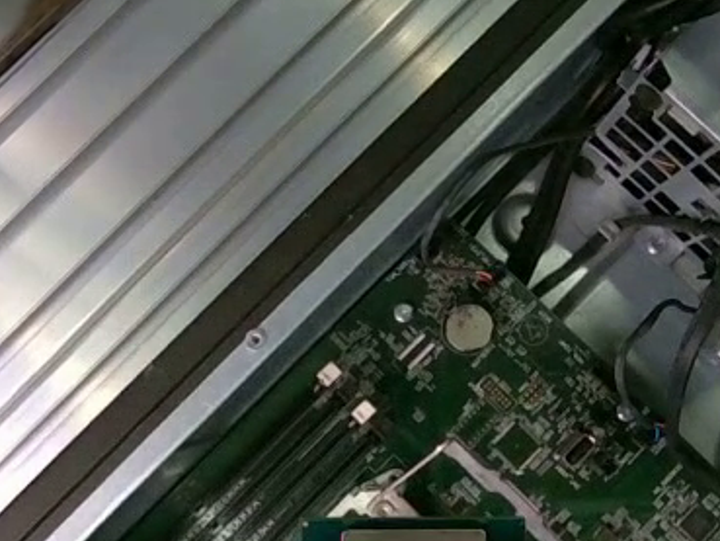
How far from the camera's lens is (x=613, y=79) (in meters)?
0.294

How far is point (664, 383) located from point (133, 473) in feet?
0.787

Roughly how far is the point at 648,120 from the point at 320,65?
0.525 ft

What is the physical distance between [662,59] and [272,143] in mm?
180

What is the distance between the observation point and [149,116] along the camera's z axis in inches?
14.62

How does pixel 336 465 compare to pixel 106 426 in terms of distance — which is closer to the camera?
pixel 106 426

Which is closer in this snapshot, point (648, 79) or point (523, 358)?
point (648, 79)

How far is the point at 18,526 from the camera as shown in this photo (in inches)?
6.87

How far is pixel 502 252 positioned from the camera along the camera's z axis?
349mm

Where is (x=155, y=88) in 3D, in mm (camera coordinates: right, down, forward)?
(-98, -87, 373)

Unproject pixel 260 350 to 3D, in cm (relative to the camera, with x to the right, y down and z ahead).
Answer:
(-2.3, 1.9, 18.0)

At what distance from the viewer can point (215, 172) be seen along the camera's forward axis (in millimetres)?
368

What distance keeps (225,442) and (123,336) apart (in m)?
0.077

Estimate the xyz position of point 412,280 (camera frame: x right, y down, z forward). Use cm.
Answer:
(2.2, 0.4, 33.1)

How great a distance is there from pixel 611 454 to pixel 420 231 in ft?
0.398

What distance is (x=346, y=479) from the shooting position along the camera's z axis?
1.045 ft

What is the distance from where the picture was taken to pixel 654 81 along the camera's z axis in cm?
26.2

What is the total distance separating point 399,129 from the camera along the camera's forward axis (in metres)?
0.186

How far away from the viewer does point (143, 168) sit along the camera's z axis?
1.208ft

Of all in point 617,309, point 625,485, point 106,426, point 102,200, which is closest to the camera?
point 106,426

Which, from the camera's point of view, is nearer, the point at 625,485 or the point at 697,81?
the point at 697,81

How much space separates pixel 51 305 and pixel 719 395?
0.303 metres

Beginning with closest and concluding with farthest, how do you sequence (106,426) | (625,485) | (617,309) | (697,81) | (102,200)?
(106,426)
(697,81)
(625,485)
(617,309)
(102,200)
